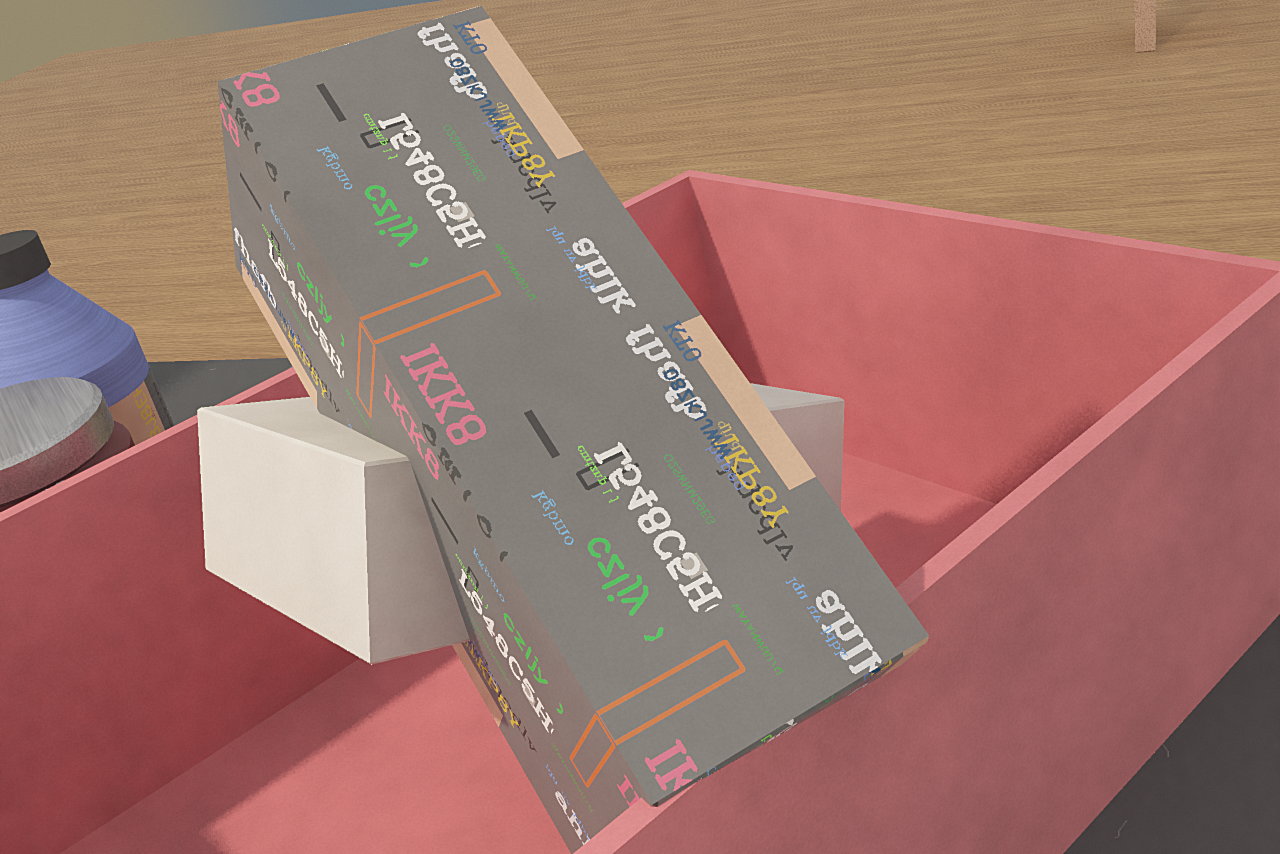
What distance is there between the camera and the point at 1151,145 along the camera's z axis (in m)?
2.482

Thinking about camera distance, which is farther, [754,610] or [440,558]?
[440,558]

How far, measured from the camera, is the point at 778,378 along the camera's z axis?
0.575 m

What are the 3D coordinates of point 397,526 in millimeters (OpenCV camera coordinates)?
(-54, 22, 295)

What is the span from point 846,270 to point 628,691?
29.3 cm

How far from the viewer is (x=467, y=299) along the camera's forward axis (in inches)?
11.47

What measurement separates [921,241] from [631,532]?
24.6 cm

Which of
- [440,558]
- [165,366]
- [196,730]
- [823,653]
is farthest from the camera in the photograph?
[165,366]

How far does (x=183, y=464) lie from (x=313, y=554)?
0.482 ft

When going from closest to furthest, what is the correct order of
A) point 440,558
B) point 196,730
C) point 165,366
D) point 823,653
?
point 823,653
point 440,558
point 196,730
point 165,366

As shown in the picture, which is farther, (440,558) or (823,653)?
(440,558)

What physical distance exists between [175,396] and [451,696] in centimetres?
37.6

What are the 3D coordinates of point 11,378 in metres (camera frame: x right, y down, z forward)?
(-0.241, -0.019, 0.506)

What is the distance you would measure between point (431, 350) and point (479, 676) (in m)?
0.084

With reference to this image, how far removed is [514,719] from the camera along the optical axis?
0.306 m

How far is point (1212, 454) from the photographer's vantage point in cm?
36.7

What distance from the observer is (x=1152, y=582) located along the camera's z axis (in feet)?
1.185

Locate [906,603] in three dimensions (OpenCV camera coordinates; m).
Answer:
(0.057, 0.038, 0.283)

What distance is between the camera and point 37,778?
16.97 inches

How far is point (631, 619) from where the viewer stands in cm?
26.2

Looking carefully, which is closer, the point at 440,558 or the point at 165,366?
the point at 440,558

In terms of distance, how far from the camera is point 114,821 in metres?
0.451

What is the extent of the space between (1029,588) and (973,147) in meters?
2.490
